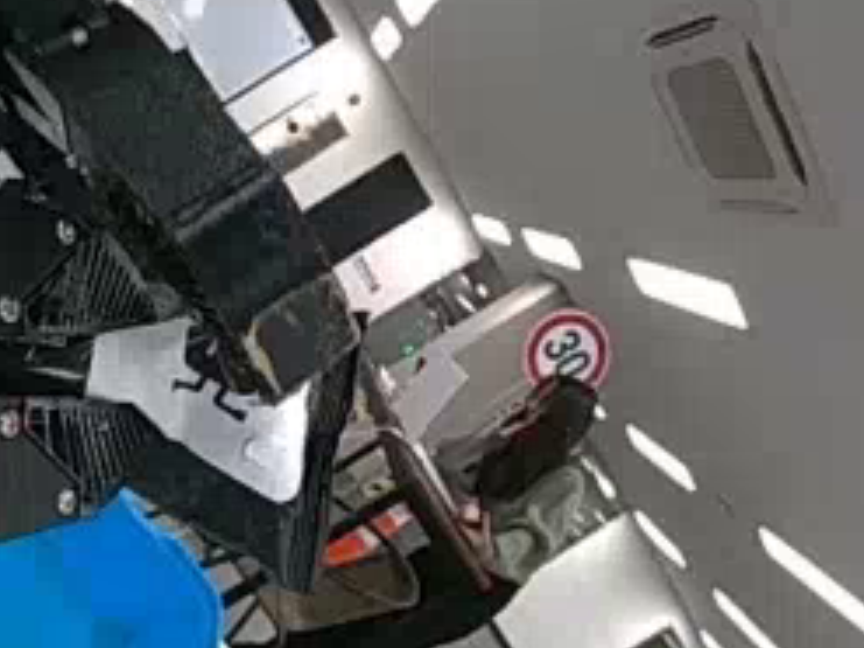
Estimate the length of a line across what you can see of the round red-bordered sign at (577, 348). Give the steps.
Physical size ≈ 40.7 cm
Endpoints: (526, 348), (610, 348)
Size in pixels = 610 - 526 = 84 px
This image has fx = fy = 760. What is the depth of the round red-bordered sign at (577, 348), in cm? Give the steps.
Distance from the camera = focal length × physical size / size in pixels = 760 × 40.7 / 84 = 368.2 cm
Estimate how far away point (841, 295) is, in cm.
299.1
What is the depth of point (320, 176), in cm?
713.8
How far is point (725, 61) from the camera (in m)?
2.84
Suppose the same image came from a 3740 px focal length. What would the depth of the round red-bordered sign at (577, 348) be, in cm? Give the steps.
Distance from the camera = focal length × physical size / size in pixels = 3740 × 40.7 / 84 = 1812.1 cm
